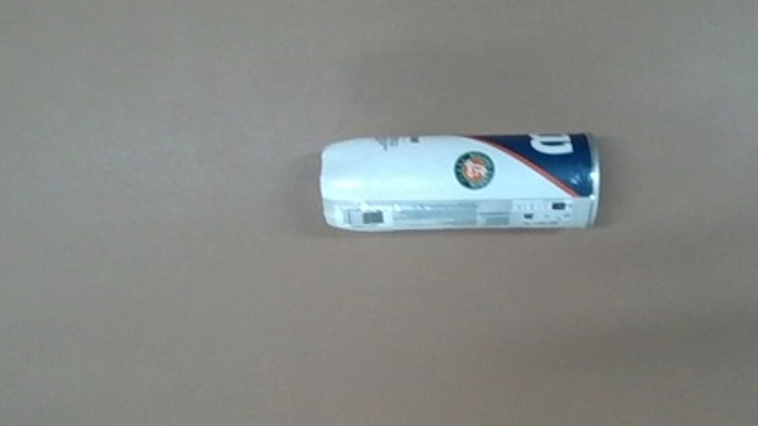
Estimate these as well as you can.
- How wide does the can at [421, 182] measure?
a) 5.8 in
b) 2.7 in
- b
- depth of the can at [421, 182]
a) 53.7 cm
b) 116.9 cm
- a
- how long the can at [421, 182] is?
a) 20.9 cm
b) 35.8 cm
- a
